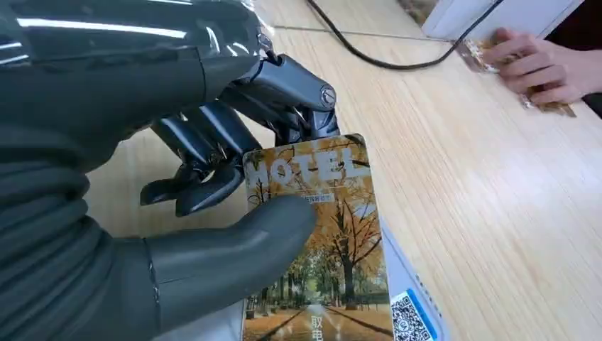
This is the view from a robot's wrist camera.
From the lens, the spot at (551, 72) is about 40 cm away.
